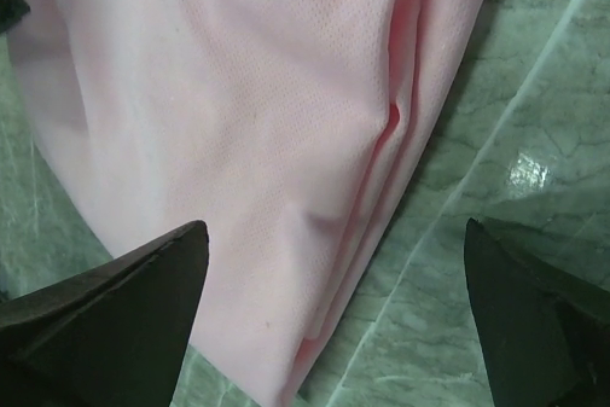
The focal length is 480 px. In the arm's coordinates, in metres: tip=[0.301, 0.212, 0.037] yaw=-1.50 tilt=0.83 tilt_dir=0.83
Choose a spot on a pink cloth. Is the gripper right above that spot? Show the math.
Pink cloth: pixel (236, 56)
Going straight down, the gripper lands at: (358, 221)
Gap right in the image ≈ -0.041 m
Gap up in the image ≈ 0.053 m
Image right, in the arm's axes = (cos(yaw), sin(yaw)) = (cos(-1.50), sin(-1.50)) = (0.071, -0.997)
Image up, in the arm's axes = (-sin(yaw), cos(yaw)) = (0.997, 0.071)
Move = gap right × image right + gap up × image up = -0.041 × (0.071, -0.997) + 0.053 × (0.997, 0.071) = (0.050, 0.045) m
Target = tip + move = (0.301, 0.212) + (0.050, 0.045) = (0.351, 0.257) m
Length of the move = √(0.050² + 0.045²) = 0.067 m
Lined up (within 0.02 m)? 0.067 ≥ 0.02, so no
